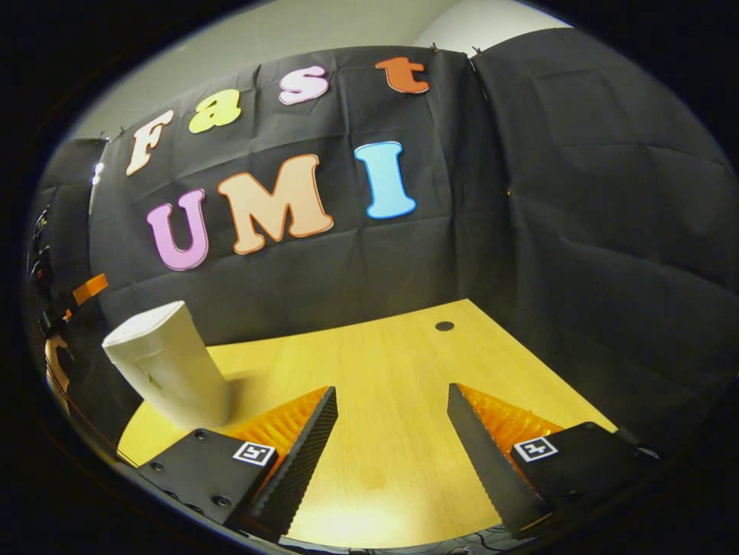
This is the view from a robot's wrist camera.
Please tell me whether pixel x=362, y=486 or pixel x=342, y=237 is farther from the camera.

Pixel x=342, y=237.

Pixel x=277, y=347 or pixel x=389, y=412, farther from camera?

Pixel x=277, y=347.

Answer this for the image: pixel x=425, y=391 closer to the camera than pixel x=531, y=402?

No.

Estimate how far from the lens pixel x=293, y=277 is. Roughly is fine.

821 mm.

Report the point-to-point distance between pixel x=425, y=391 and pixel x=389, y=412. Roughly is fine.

86 mm.

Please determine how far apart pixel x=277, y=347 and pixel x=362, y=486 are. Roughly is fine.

561 mm.

